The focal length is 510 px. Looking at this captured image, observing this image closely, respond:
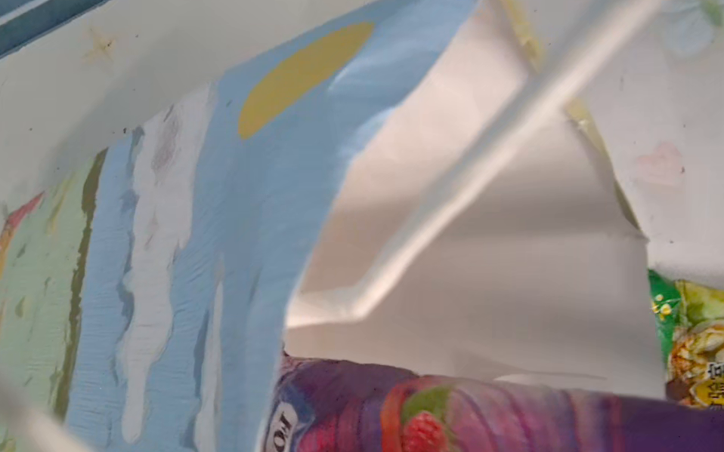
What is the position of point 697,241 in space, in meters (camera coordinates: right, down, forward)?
(0.218, 0.017, 0.437)

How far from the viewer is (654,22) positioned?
1.640ft

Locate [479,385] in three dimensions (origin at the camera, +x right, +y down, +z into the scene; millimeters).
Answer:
(22, 30, 109)

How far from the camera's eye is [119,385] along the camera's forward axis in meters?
0.124

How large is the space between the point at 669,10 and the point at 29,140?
0.501m

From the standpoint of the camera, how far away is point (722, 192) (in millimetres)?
456

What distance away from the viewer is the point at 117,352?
13.1 centimetres

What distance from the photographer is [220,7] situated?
42.4 centimetres

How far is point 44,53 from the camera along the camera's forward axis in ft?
1.229

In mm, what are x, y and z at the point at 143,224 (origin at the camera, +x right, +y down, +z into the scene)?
(-68, -1, 151)

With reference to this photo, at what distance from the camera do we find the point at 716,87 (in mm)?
488

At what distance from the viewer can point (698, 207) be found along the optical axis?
0.447m

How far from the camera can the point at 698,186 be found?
453 mm
